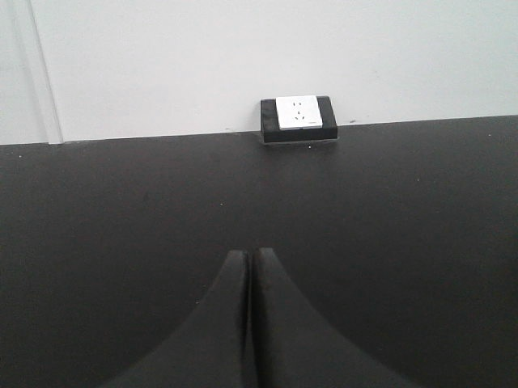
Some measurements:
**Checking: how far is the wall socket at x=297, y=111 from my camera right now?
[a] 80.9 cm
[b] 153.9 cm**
[a]

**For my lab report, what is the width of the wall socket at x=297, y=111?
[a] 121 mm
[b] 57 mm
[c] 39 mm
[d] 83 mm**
[d]

